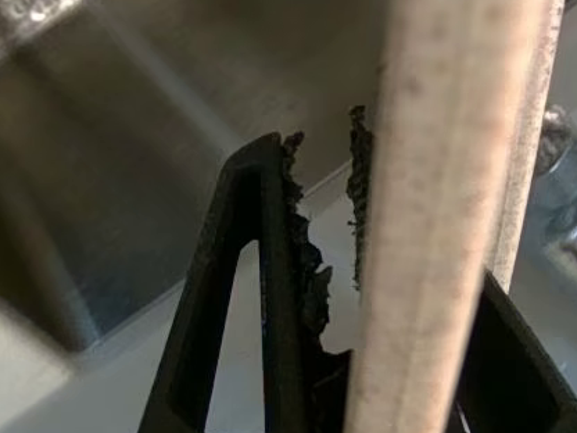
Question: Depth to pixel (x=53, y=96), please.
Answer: Pixel (x=53, y=96) sits about 0.508 m away.

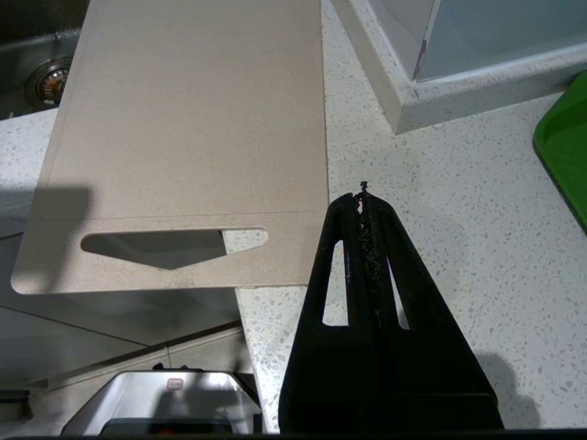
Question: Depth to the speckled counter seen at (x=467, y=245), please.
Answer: The speckled counter seen at (x=467, y=245) sits about 0.299 m away.

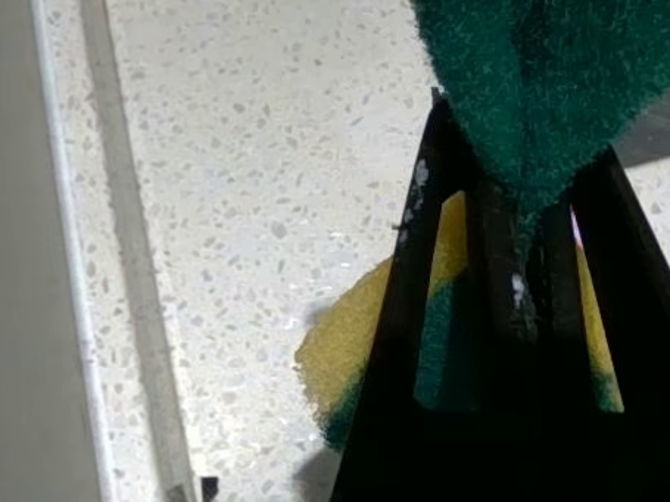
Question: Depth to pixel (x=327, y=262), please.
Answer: Pixel (x=327, y=262) sits about 0.328 m away.

